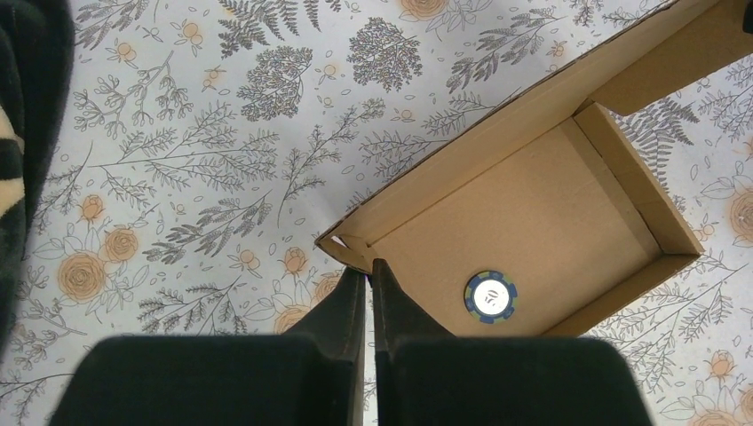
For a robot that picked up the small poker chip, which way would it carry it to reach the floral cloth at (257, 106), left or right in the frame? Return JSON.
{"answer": "left"}
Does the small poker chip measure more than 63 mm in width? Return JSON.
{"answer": false}
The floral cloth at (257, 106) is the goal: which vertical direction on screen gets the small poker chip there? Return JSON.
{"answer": "up"}
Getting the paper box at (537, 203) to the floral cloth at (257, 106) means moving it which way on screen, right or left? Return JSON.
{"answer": "left"}
